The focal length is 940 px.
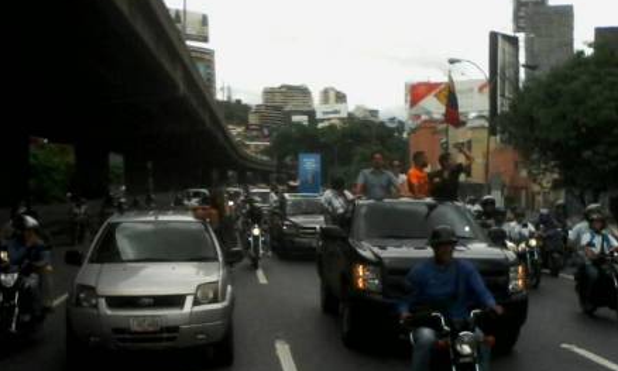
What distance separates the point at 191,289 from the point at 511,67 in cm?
6532

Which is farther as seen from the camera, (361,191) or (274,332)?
(361,191)

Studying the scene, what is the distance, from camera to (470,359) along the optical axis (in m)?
6.06

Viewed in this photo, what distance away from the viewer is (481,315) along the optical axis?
6.49 metres

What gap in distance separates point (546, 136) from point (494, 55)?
32.0 meters

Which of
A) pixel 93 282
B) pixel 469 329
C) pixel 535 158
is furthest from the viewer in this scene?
pixel 535 158

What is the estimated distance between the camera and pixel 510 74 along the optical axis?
71.4m

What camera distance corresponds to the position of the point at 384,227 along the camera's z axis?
11737 millimetres

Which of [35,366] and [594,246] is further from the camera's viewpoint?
[594,246]

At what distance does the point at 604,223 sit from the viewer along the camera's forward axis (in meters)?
13.5

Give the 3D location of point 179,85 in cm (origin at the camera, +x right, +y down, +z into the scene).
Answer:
(-485, -376, 3535)

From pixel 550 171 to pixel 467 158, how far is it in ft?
90.9

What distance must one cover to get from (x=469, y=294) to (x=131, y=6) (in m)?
18.2

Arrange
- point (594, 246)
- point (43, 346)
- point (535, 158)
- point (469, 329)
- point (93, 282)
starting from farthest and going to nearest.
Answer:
point (535, 158)
point (594, 246)
point (43, 346)
point (93, 282)
point (469, 329)

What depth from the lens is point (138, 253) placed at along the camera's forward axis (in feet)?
34.3

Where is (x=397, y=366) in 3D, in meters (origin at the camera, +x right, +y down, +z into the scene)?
(0.92, 1.88, 9.78)

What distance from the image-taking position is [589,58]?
3934cm

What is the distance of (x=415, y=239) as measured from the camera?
11.4 metres

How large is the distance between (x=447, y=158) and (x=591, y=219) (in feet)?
9.68

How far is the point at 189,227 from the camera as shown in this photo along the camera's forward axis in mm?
10969

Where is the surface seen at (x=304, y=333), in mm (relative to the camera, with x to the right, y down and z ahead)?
(-62, 1875, 11885)

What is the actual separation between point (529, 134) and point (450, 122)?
2328 cm

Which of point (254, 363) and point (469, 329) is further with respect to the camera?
point (254, 363)
